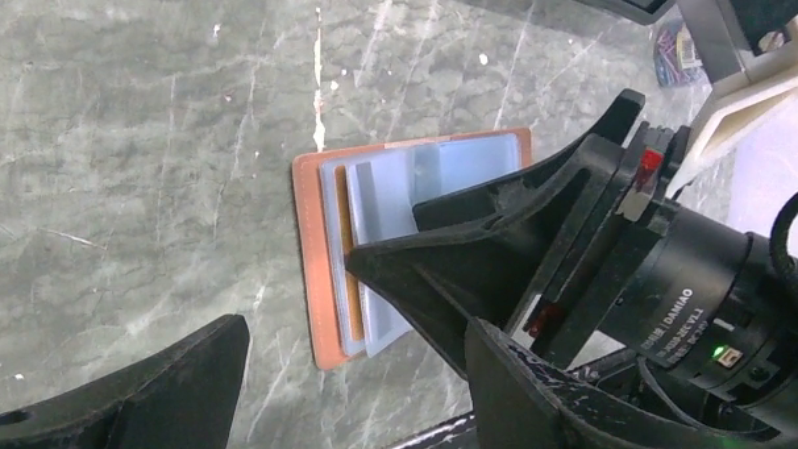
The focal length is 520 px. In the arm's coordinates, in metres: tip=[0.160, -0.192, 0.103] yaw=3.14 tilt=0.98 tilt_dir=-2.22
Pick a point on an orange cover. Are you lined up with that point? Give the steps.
Orange cover: pixel (325, 328)
Spot straight below the gripper: (229, 285)
Error right in the image ~ 0.049 m
Error up in the image ~ -0.027 m
Image right, in the arm's axes = (cos(yaw), sin(yaw)) = (cos(3.14), sin(3.14)) = (-1.000, 0.002)
Image up, in the arm's axes = (-sin(yaw), cos(yaw)) = (-0.002, -1.000)
Move = error right * image right + error up * image up = 0.049 * (-1.000, 0.002) + (-0.027) * (-0.002, -1.000) = (-0.049, 0.027) m
Goal = tip + move = (0.160, -0.192) + (-0.049, 0.027) = (0.111, -0.165) m
Length of the move = sqrt((-0.049)**2 + 0.027**2) = 0.056 m
Lined up (within 0.02 m)? 0.056 >= 0.02, so no
